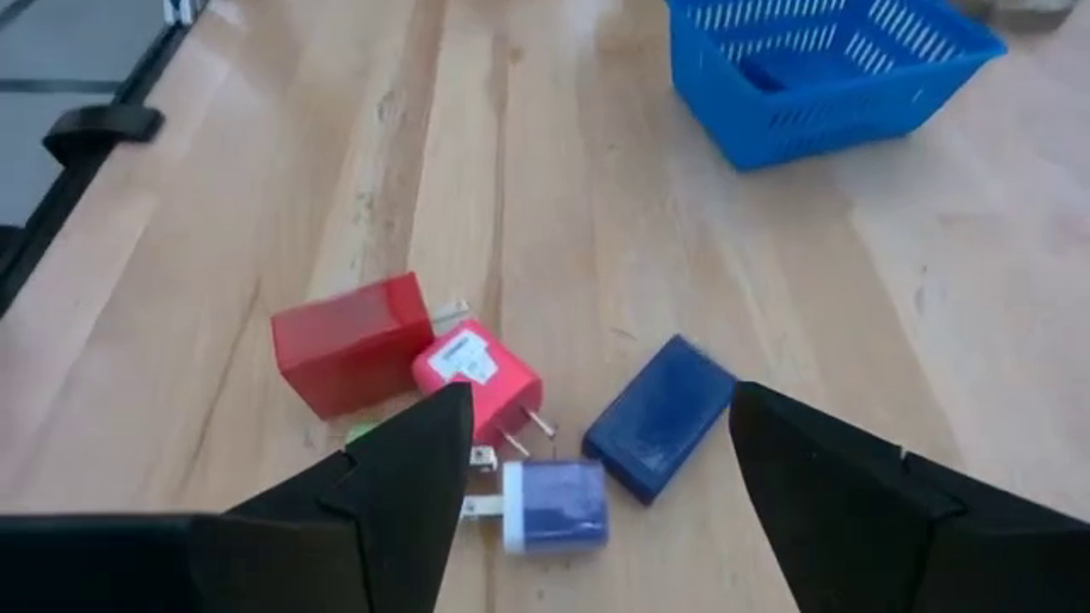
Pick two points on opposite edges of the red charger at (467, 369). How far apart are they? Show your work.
Actual size ~ 4.7 cm
Opposite edges: (436, 338), (523, 426)
Apparent size = sqrt((523 - 436)**2 + (426 - 338)**2) = 124 px
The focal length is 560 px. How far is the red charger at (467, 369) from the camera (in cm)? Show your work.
Distance = focal length * actual size / apparent size = 560 * 4.7 / 124 = 21.2 cm
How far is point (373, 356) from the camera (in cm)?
20.1
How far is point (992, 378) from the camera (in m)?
0.239
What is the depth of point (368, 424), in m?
0.220
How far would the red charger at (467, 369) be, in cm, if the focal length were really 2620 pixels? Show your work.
Distance = focal length * actual size / apparent size = 2620 * 4.7 / 124 = 99.3 cm
